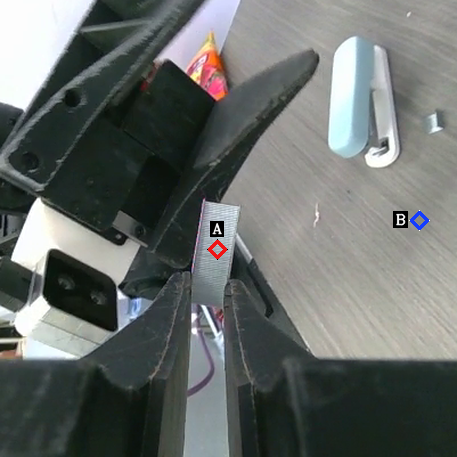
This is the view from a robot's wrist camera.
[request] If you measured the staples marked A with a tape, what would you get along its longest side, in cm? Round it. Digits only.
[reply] 3
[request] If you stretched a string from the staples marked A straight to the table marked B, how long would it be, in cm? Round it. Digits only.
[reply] 24
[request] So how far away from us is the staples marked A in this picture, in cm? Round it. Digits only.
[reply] 15
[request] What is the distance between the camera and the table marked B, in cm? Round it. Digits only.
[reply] 33
